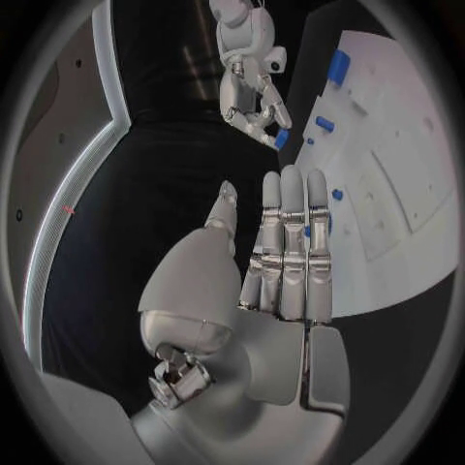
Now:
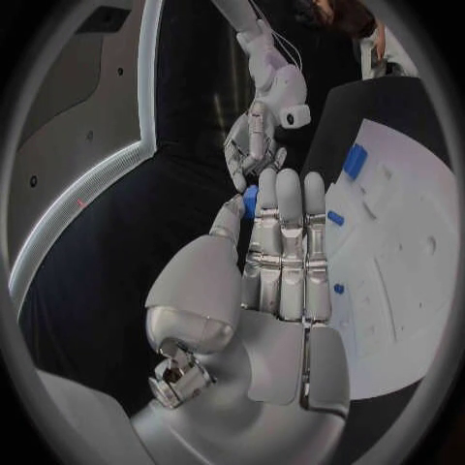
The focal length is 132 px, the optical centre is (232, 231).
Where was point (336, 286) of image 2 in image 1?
[335, 192]
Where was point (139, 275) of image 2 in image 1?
[138, 249]
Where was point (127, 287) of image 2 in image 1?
[129, 264]
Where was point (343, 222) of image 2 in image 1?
[334, 127]
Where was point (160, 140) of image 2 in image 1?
[133, 112]
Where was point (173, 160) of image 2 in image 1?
[151, 127]
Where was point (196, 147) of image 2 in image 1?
[171, 106]
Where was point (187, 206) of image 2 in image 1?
[173, 166]
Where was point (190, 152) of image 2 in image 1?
[166, 113]
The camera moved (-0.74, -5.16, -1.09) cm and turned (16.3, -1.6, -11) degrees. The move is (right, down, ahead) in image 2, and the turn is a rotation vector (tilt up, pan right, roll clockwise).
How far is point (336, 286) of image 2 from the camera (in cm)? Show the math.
Match in image 1: (335, 192)
Lens distortion: too large to triangulate
Depth by eye ≈ 19.3 cm
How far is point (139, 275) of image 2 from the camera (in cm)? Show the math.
Match in image 1: (138, 249)
Lens distortion: too large to triangulate
Depth by eye ≈ 68.4 cm
